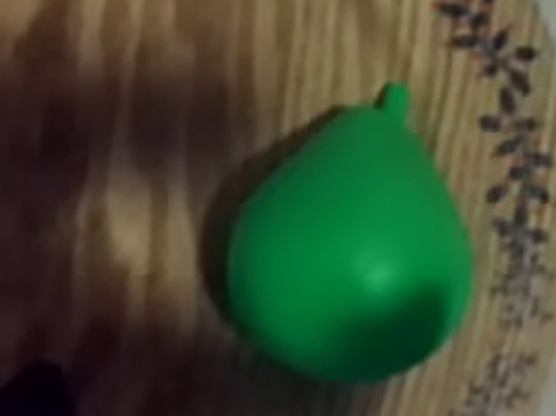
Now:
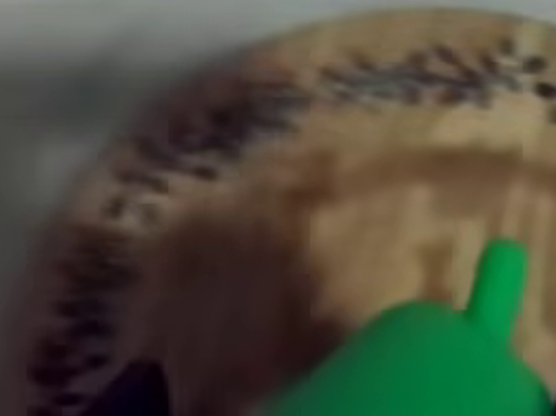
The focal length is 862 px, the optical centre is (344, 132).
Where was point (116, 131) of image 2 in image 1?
out of view
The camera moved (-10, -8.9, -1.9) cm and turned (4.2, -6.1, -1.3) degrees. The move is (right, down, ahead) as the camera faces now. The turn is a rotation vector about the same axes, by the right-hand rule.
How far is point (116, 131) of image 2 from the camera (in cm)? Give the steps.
Same point in image 1: out of view, so can't triangulate
Depth by eye ~ 29.9 cm
